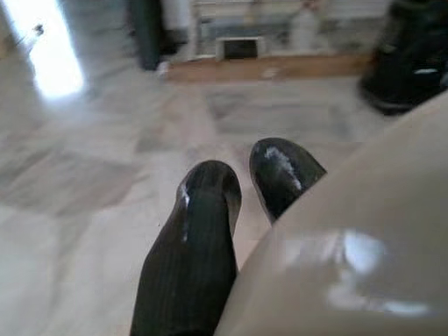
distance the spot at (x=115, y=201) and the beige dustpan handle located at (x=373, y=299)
Roughly 109.6 centimeters.

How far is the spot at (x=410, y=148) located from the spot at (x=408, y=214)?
Looks like 1.2 centimeters.

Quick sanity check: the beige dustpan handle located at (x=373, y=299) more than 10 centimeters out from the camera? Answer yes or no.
no

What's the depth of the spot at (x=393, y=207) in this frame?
The camera is 6.4 centimeters from the spot at (x=393, y=207).

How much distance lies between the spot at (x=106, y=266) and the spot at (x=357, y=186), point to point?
93.5 centimeters

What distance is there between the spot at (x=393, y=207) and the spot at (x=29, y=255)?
That's roughly 106.4 centimeters.

